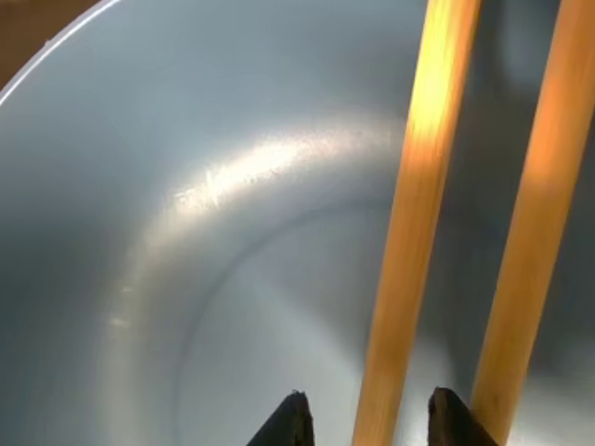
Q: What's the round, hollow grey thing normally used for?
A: It's a bowl-like container, normally used for holding food or other items.
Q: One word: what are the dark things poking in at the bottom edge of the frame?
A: Gripper
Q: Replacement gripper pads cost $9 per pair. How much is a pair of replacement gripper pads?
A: $9 per pair
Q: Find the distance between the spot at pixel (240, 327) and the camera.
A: About 0.144 metres
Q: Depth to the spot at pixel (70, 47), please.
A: About 0.108 metres
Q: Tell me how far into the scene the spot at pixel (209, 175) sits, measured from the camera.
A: About 0.138 metres
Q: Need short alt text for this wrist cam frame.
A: Two wooden sticks across a grey bowl
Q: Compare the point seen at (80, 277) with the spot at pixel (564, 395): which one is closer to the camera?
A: The spot at pixel (564, 395)
